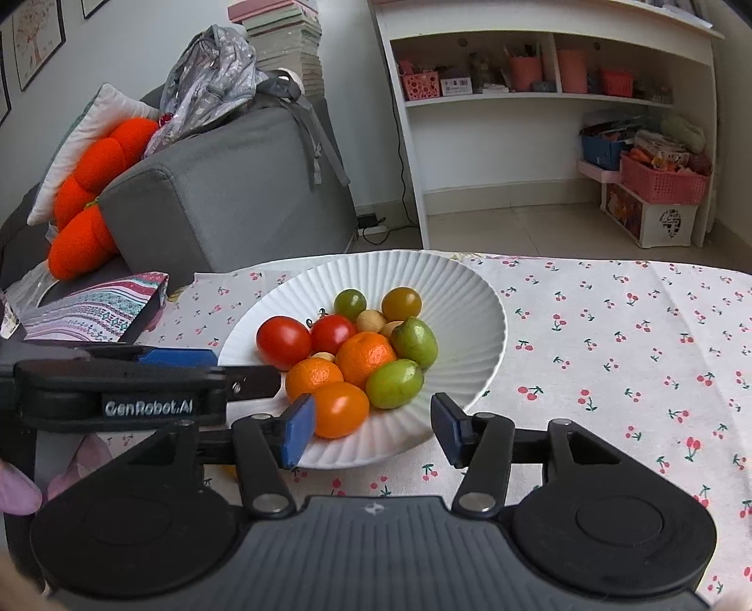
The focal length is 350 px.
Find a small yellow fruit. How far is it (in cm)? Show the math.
Pixel: (372, 321)
Opposite edges: (356, 320), (386, 321)
Size in the image = √((386 - 356)² + (321 - 320)²) = 30 px
Real size ≈ 2.3 cm
Distance = focal length × real size / size in the image = 350 × 2.3 / 30 = 26.8 cm
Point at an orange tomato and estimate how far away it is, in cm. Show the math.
Pixel: (343, 406)
Opposite edges: (340, 381), (343, 436)
Size in the image = √((343 - 340)² + (436 - 381)²) = 55 px
Real size ≈ 3.1 cm
Distance = focal length × real size / size in the image = 350 × 3.1 / 55 = 19.7 cm
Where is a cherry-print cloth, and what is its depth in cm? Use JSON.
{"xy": [638, 351], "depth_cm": 21.8}
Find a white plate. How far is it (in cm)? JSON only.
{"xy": [466, 317], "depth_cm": 24.8}
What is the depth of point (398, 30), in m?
0.583
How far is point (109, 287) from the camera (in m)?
0.417
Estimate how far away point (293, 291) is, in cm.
31.6
